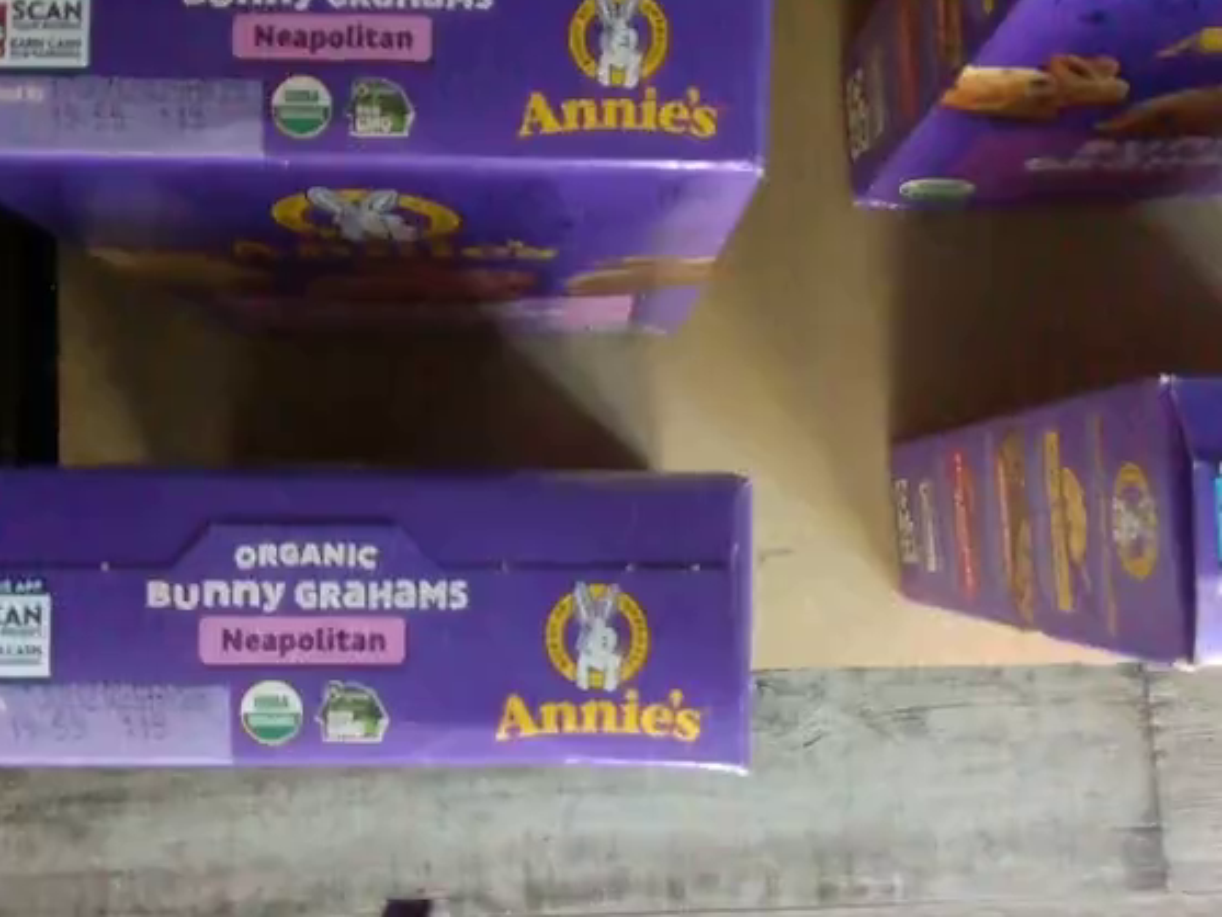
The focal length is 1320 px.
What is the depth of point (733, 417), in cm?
40.4
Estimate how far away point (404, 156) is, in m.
0.210
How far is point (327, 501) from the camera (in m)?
0.205
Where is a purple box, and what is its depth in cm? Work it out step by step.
Location: (108, 619)
Endpoints: (311, 764), (312, 475)
Apparent size = sqrt((312 - 311)**2 + (764 - 475)**2) = 289 px
Actual size ~ 4.4 cm
Depth = focal length * actual size / apparent size = 1320 * 4.4 / 289 = 20.1 cm
